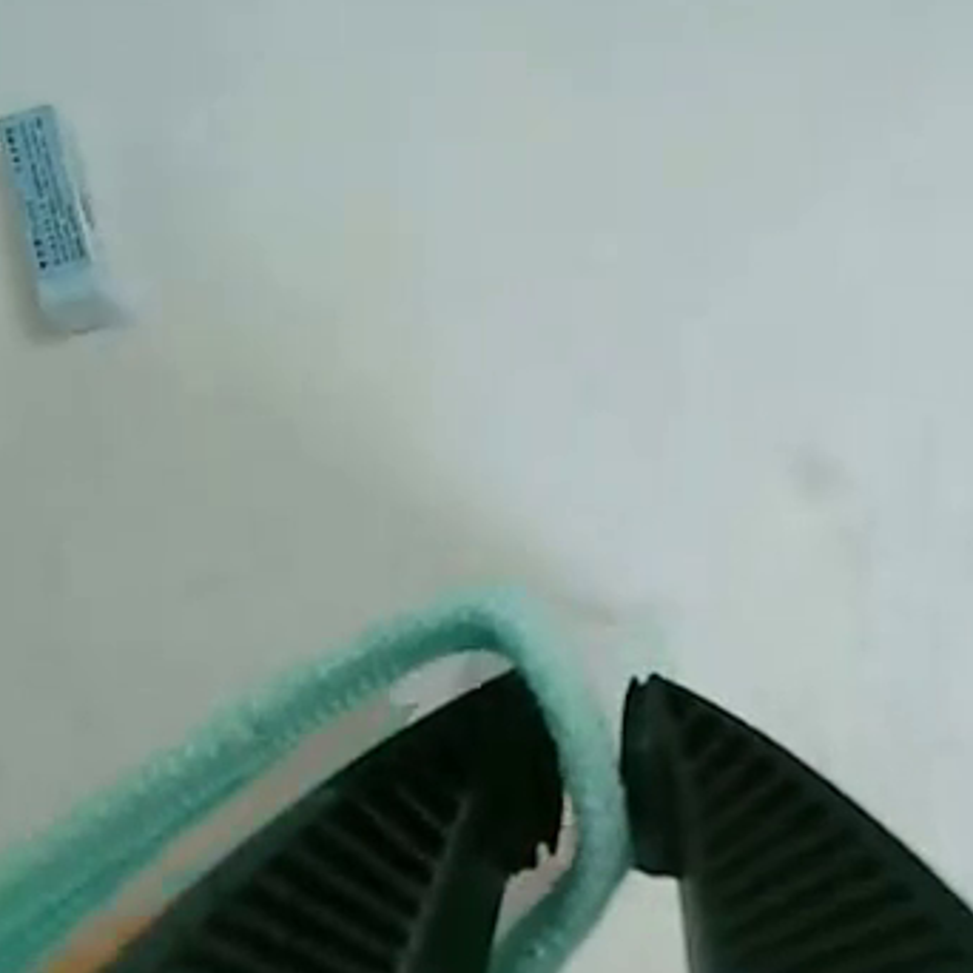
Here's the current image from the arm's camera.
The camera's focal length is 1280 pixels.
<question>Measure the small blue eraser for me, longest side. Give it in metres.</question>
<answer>0.063 metres</answer>
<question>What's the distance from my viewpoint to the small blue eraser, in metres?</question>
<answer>0.337 metres</answer>
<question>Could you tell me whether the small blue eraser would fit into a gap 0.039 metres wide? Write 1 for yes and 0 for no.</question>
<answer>1</answer>
